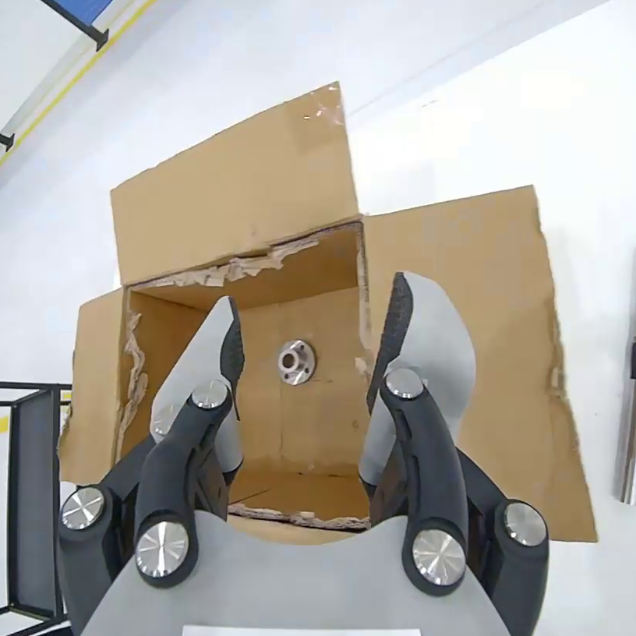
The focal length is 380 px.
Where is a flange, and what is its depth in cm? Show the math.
Position in the image: (294, 359)
Edges: (291, 340), (302, 384)
Span in pixels = √((302 - 291)² + (384 - 340)²) = 45 px
Real span ≈ 5.5 cm
Depth = focal length × real span / span in pixels = 380 × 5.5 / 45 = 46.4 cm
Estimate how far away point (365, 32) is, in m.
1.398
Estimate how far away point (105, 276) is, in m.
1.963
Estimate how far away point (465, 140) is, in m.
0.433
